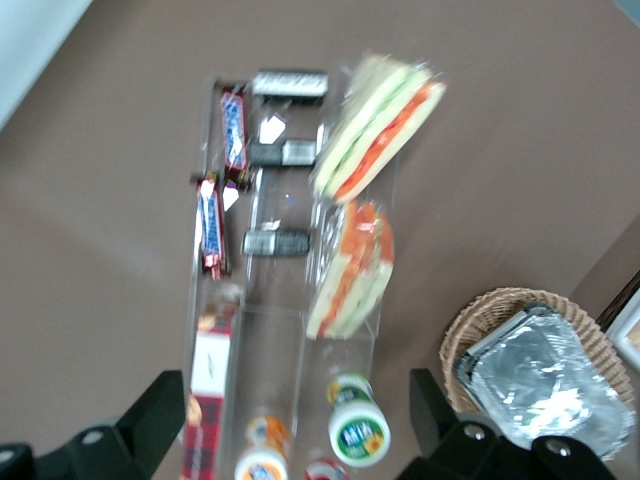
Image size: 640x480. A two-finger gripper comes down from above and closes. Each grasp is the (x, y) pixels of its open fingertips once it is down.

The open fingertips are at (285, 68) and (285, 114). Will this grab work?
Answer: Yes

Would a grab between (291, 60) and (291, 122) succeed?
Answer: Yes

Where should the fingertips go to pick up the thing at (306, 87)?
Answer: [[291, 114], [292, 68]]

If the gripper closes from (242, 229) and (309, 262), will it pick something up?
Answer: No

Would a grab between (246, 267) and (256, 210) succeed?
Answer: Yes

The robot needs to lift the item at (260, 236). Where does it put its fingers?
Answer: [[277, 220], [277, 262]]

